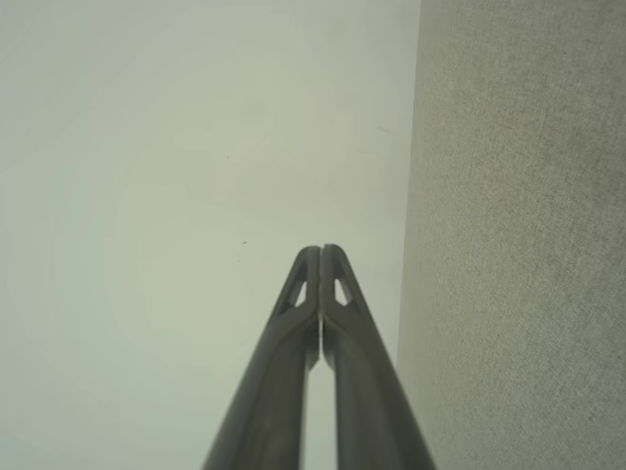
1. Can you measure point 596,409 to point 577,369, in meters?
0.018
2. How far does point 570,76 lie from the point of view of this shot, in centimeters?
16.2
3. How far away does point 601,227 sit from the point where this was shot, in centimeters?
14.8
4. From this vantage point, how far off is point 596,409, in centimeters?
15.3
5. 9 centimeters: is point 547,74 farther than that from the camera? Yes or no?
yes
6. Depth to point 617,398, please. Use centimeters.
14.3
